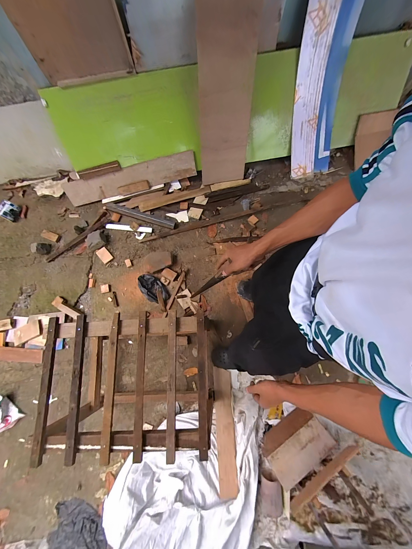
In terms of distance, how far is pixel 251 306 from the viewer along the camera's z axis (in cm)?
132.9

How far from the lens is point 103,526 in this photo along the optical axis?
110.1 cm

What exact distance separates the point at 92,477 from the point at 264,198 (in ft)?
6.993

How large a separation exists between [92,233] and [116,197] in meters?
0.337

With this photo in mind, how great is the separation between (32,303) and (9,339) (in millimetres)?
250

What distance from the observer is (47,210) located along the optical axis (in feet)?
5.105

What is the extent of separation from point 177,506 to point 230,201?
1.865 metres

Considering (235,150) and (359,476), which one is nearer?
(359,476)

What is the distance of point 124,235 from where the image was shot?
152.1 cm

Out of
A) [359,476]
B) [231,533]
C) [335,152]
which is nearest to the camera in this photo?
[231,533]

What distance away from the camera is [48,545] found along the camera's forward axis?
43.51 inches

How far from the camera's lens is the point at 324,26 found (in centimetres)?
123.6

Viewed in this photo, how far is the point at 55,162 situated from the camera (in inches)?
62.62

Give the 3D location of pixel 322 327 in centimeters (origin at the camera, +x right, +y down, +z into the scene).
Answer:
(18.9, 8.6, 32.8)

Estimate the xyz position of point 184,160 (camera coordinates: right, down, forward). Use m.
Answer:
(-0.162, -0.844, 1.503)

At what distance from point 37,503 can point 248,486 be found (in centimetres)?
120.1

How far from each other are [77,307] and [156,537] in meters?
1.310

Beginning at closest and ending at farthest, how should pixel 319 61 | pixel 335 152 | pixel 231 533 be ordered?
pixel 231 533 < pixel 319 61 < pixel 335 152

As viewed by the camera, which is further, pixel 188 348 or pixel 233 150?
pixel 233 150

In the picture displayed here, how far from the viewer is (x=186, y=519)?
0.997m

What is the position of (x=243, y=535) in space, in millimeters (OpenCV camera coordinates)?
(191, 1319, 1025)

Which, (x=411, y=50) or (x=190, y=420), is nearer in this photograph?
(x=190, y=420)

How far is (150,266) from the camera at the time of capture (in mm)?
1387
